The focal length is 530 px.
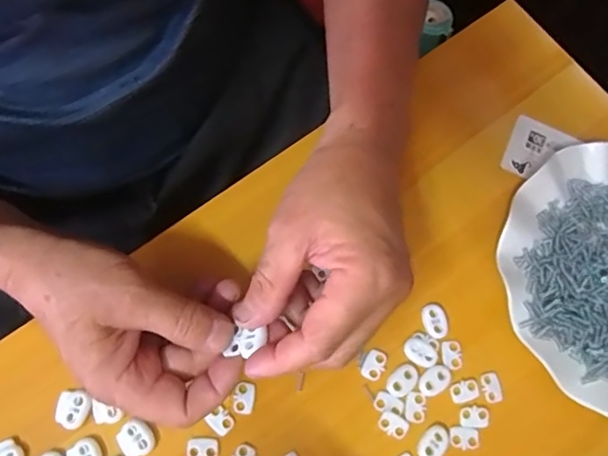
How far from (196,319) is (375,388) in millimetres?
132

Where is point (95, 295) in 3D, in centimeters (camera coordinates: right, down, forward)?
(-10.6, 3.4, 26.6)

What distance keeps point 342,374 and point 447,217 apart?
0.136 meters

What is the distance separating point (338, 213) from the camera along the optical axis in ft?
0.867

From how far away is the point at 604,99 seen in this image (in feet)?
1.367

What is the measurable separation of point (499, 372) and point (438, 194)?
5.03 inches

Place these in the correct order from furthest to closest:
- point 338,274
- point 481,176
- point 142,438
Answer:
point 481,176 → point 142,438 → point 338,274

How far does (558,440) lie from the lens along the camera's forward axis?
34.9cm

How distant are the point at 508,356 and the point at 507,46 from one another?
236mm

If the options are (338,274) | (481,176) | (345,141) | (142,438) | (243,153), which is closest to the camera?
(338,274)

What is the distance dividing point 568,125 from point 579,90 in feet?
0.108

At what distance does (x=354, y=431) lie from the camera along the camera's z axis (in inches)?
13.42

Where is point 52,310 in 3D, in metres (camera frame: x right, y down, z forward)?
(-0.130, 0.042, 0.271)

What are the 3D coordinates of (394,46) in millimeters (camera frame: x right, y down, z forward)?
(54, -110, 318)

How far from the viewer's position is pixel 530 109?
41.1cm

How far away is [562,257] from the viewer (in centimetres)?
37.0

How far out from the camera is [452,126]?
40.4 centimetres

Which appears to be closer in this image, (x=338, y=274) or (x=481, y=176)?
(x=338, y=274)

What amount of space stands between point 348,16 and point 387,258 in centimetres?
16.9

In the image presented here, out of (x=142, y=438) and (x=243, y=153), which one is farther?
(x=243, y=153)

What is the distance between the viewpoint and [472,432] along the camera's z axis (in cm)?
34.6

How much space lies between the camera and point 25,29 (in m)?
0.284

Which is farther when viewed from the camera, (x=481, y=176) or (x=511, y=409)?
(x=481, y=176)
